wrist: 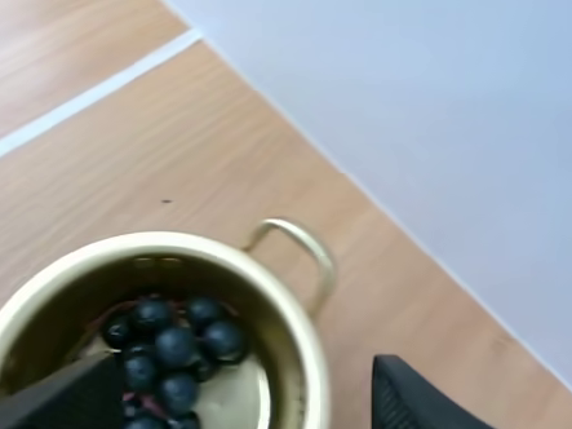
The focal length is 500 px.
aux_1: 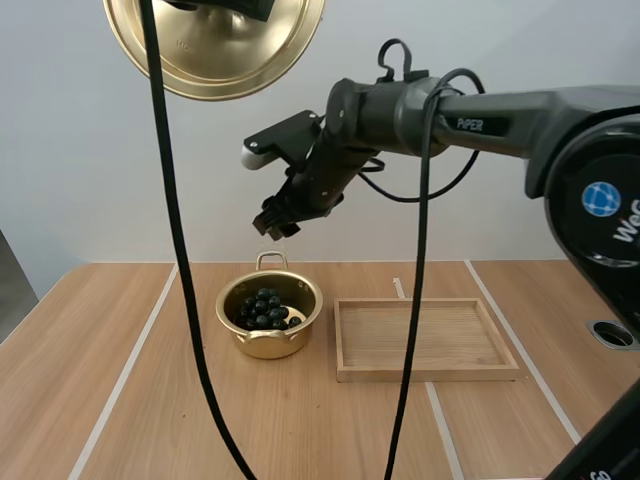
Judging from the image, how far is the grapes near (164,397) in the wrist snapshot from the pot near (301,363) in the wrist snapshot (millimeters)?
Roughly 67 millimetres in a straight line.
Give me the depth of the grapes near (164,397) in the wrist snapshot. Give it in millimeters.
Somewhere near 233 millimetres.
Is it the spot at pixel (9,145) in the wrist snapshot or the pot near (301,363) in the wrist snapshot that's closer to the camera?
Should be the pot near (301,363) in the wrist snapshot.
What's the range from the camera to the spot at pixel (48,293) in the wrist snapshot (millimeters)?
I'd say 246 millimetres.
